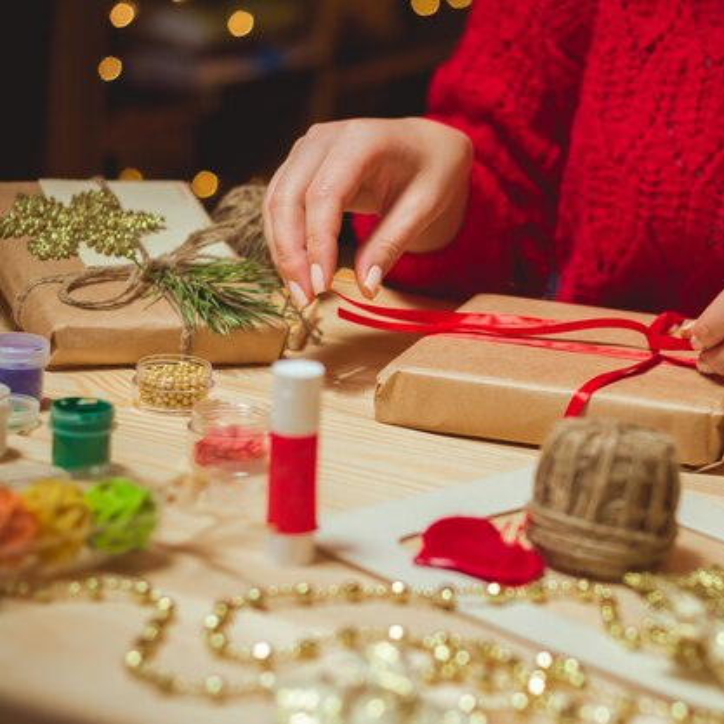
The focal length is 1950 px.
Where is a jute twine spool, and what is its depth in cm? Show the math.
Pixel: (605, 499)
Opposite edges: (584, 575), (625, 424)
Apparent size = sqrt((625 - 584)^2 + (575 - 424)^2) = 156 px
Physical size ≈ 6.9 cm
Depth = focal length * physical size / apparent size = 1950 * 6.9 / 156 = 86.2 cm
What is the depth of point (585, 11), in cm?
135.1
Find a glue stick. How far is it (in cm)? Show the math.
Pixel: (294, 460)
Opposite edges: (289, 565), (297, 360)
Apparent size = sqrt((297 - 289)^2 + (565 - 360)^2) = 205 px
Physical size ≈ 9.0 cm
Depth = focal length * physical size / apparent size = 1950 * 9.0 / 205 = 85.6 cm
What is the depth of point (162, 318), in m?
1.114
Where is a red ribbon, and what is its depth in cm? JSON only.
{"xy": [542, 327], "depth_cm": 111.2}
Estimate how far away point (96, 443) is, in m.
0.930
